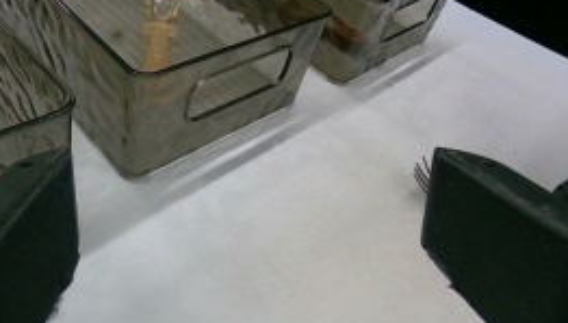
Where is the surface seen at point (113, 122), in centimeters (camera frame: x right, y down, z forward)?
(-9.1, -2.1, 24.1)

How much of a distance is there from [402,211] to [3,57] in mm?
246

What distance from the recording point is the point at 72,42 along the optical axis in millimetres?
236

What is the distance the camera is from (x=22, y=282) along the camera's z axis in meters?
0.070

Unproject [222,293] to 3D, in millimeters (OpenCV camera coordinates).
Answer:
(-31, 65, 231)

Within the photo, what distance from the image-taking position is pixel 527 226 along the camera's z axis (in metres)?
0.078

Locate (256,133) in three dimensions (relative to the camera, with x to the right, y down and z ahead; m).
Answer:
(-0.019, -0.019, 0.319)

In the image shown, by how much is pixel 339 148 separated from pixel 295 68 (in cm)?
6.3

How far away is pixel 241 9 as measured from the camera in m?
0.355

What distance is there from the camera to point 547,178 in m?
0.376

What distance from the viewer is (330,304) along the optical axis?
0.806 ft

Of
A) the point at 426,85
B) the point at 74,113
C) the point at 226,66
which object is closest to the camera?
the point at 226,66

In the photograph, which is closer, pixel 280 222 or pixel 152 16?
pixel 280 222

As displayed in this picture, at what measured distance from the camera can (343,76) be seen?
0.382 meters

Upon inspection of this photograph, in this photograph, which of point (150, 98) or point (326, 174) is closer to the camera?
point (150, 98)

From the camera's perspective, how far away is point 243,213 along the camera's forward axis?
26.9 centimetres

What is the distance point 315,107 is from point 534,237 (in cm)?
28.6

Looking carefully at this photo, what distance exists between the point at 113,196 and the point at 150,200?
0.067 ft

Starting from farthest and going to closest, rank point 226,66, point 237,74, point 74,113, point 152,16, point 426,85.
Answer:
1. point 426,85
2. point 152,16
3. point 237,74
4. point 74,113
5. point 226,66

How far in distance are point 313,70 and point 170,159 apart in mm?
167

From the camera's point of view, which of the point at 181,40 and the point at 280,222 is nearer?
the point at 280,222

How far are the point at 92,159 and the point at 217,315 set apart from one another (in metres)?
0.116

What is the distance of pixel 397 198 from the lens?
1.033 ft
